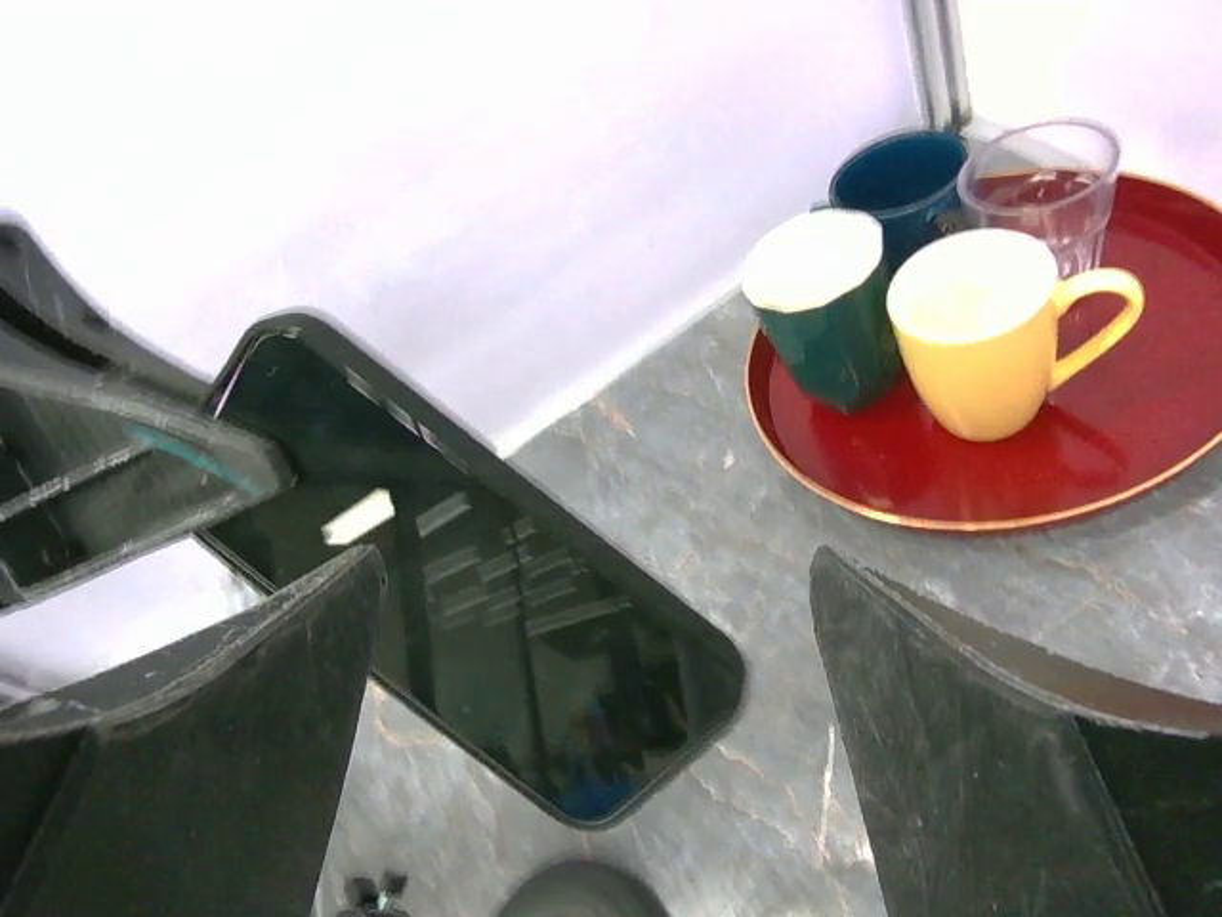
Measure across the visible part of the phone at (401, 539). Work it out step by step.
Real size ~ 15.0 cm
Edges: (214, 392), (687, 764)
Size in the image = sqrt((687 - 214)**2 + (764 - 392)**2) = 602 px
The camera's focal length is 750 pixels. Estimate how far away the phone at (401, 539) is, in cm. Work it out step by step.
Depth = focal length * real size / size in the image = 750 * 15.0 / 602 = 18.7 cm
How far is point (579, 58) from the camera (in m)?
0.55
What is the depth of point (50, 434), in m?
0.19
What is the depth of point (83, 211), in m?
0.50
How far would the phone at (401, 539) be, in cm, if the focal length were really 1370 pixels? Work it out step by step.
Depth = focal length * real size / size in the image = 1370 * 15.0 / 602 = 34.1 cm
